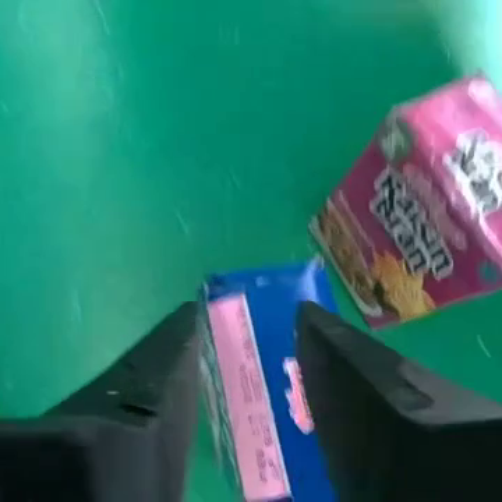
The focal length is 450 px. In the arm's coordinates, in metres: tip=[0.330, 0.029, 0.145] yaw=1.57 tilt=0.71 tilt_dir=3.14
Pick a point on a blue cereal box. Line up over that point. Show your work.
Blue cereal box: at (253, 388)
Going straight down, the gripper lands at: (251, 338)
Gap right in the image ≈ 0.000 m
Gap up in the image ≈ -0.013 m
Image right, in the arm's axes = (cos(yaw), sin(yaw)) = (cos(1.57), sin(1.57)) = (0.001, 1.000)
Image up, in the arm's axes = (-sin(yaw), cos(yaw)) = (-1.000, 0.001)
Move = gap right × image right + gap up × image up = 0.000 × (0.001, 1.000) + (-0.013) × (-1.000, 0.001) = (0.013, 0.000) m
New position = tip + move = (0.330, 0.029) + (0.013, 0.000) = (0.343, 0.029) m
Length of the move = √(0.013² + 0.000²) = 0.013 m
Lined up to begin with (within 0.02 m)? 0.013 < 0.02, so yes
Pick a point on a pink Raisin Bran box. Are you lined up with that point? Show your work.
Pink Raisin Bran box: at (455, 211)
Going straight down, the gripper lands at: (251, 338)
Gap right in the image ≈ 0.072 m
Gap up in the image ≈ 0.045 m
Image right, in the arm's axes = (cos(yaw), sin(yaw)) = (cos(1.57), sin(1.57)) = (0.001, 1.000)
Image up, in the arm's axes = (-sin(yaw), cos(yaw)) = (-1.000, 0.001)
Move = gap right × image right + gap up × image up = 0.072 × (0.001, 1.000) + 0.045 × (-1.000, 0.001) = (-0.045, 0.072) m
New position = tip + move = (0.330, 0.029) + (-0.045, 0.072) = (0.285, 0.101) m
Length of the move = √((-0.045)² + 0.072²) = 0.085 m
Lined up (within 0.02 m)? 0.085 ≥ 0.02, so no
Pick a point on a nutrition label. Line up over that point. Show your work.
Nutrition label: at (262, 472)
Going straight down, the gripper lands at: (251, 338)
Gap right in the image ≈ 0.002 m
Gap up in the image ≈ -0.034 m
Image right, in the arm's axes = (cos(yaw), sin(yaw)) = (cos(1.57), sin(1.57)) = (0.001, 1.000)
Image up, in the arm's axes = (-sin(yaw), cos(yaw)) = (-1.000, 0.001)
Move = gap right × image right + gap up × image up = 0.002 × (0.001, 1.000) + (-0.034) × (-1.000, 0.001) = (0.034, 0.002) m
New position = tip + move = (0.330, 0.029) + (0.034, 0.002) = (0.364, 0.031) m
Length of the move = √(0.034² + 0.002²) = 0.034 m
Lined up to begin with (within 0.02 m)? 0.034 ≥ 0.02, so no
